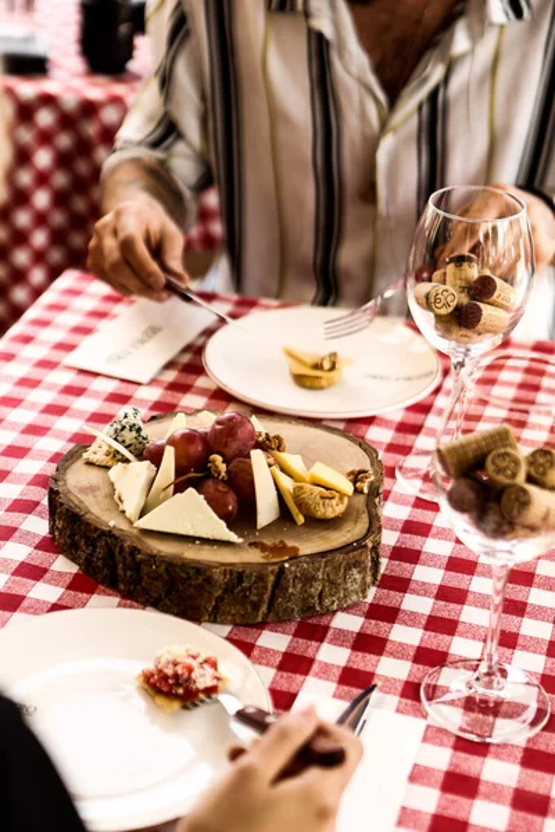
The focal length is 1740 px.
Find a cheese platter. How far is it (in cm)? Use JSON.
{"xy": [224, 513], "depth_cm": 121.3}
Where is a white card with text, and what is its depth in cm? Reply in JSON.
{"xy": [140, 340], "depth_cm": 156.3}
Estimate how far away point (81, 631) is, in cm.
114.1
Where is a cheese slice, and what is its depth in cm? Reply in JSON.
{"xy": [188, 519], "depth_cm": 120.1}
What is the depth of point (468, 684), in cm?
114.0
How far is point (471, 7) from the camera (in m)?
1.718
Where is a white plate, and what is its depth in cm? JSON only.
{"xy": [301, 329], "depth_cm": 160.0}
